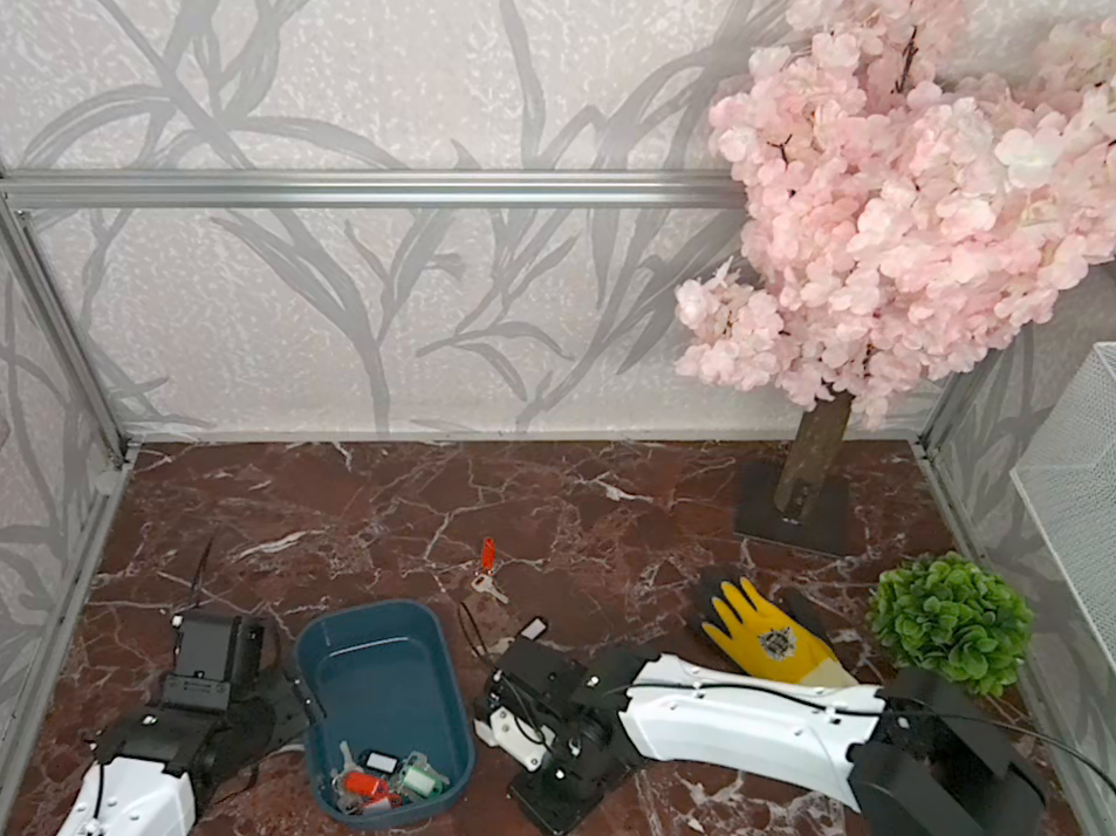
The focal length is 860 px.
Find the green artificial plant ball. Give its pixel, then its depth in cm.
(953, 611), 87.7 cm
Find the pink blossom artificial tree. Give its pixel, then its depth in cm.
(916, 178), 62.9 cm
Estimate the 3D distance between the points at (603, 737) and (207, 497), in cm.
73.0
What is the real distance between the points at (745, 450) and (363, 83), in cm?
69.2
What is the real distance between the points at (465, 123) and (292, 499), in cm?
52.6
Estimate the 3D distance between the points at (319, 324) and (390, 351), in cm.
10.1
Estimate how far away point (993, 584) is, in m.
0.904
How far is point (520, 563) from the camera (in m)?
1.099
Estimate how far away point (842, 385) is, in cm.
91.6
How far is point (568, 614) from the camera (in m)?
1.046
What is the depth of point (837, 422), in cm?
101.5
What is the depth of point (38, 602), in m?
1.092
